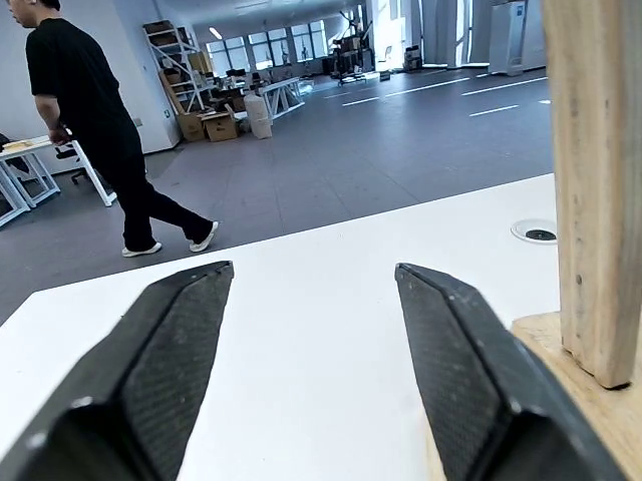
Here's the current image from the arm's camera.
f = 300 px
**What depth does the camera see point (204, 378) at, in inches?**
Somewhere near 3.1 in.

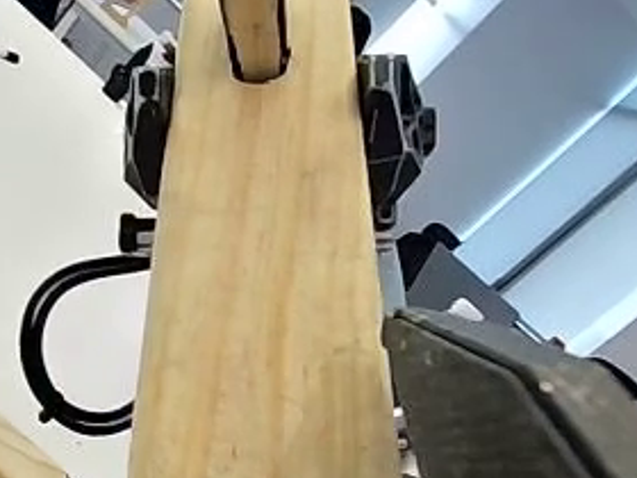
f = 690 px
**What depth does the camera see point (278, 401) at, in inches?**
Somewhere near 3.8 in.

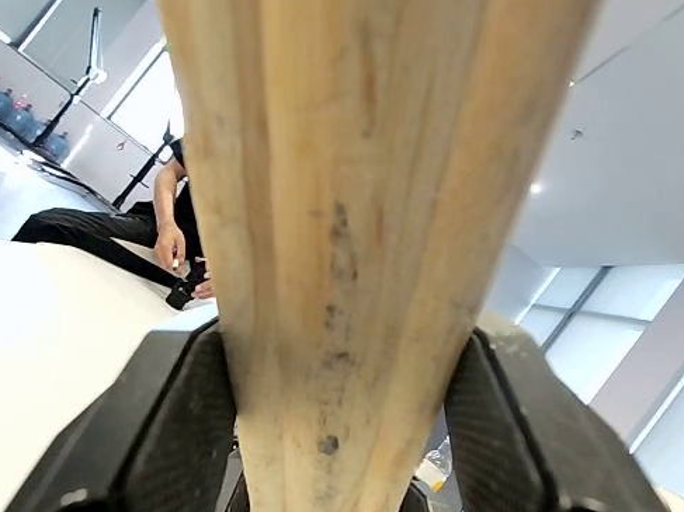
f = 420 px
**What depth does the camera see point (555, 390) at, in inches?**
Somewhere near 2.4 in.

